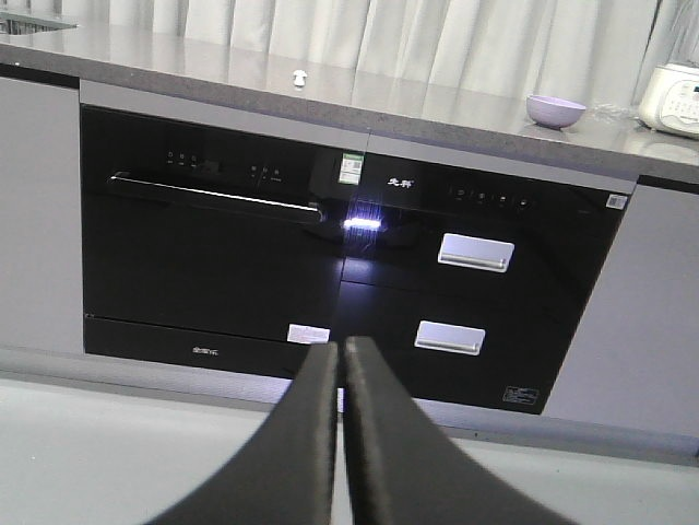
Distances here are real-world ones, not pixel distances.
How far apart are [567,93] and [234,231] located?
114.9 cm

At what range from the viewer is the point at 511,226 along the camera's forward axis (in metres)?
1.178

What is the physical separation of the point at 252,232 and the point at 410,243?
1.132ft

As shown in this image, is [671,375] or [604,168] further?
[671,375]

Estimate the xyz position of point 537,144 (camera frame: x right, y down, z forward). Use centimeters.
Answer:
(41.0, -19.3, 110.8)

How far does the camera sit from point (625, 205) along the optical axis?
1180 millimetres

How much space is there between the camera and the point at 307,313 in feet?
4.211

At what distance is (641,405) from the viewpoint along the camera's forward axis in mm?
1413

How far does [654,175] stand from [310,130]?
71.7 cm

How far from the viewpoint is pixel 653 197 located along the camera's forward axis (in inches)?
45.92

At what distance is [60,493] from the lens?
1.100 metres

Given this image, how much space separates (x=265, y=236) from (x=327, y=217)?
14.2cm

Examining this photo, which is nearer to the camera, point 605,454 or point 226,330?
point 226,330

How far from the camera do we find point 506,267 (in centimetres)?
122.0

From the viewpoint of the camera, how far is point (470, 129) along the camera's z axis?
1072 millimetres

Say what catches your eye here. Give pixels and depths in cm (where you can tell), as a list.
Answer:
- spoon (298, 76)
- bowl (556, 111): 119.7 cm

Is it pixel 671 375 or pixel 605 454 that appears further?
pixel 605 454

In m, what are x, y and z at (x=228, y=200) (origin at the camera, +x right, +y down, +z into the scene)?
(-0.225, -0.083, 1.146)
